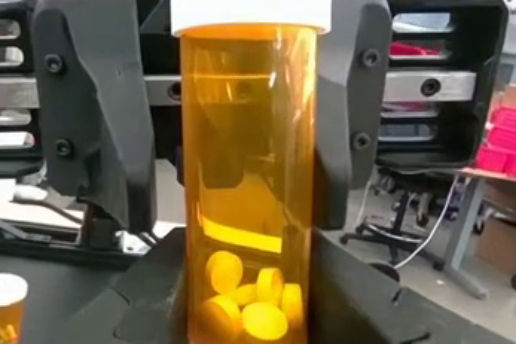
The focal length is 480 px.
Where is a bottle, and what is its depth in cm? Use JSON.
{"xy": [249, 18], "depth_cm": 7.7}
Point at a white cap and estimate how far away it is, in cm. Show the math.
Position in the image: (284, 0)
Edge pixels: (170, 5), (330, 2)
Size in the image = sqrt((330 - 170)**2 + (5 - 2)**2) = 160 px
Real size ~ 2.7 cm
Depth = focal length * real size / size in the image = 480 * 2.7 / 160 = 8.1 cm
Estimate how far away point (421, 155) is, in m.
0.17
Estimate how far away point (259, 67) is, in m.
0.08
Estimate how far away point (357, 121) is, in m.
0.14
